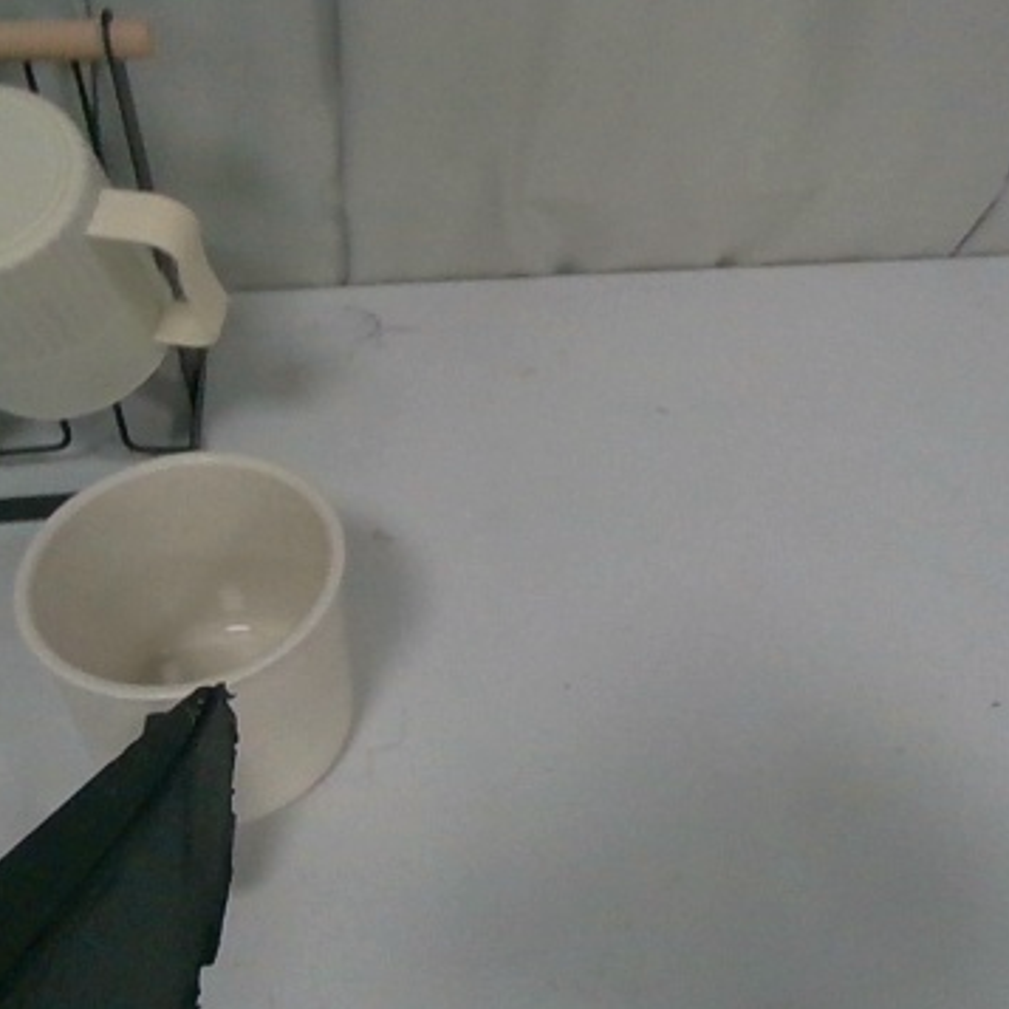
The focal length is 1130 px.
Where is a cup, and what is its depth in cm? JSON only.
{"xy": [193, 611], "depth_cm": 41.4}
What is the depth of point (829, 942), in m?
0.351
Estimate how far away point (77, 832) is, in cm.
7.9
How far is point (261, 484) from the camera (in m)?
0.365
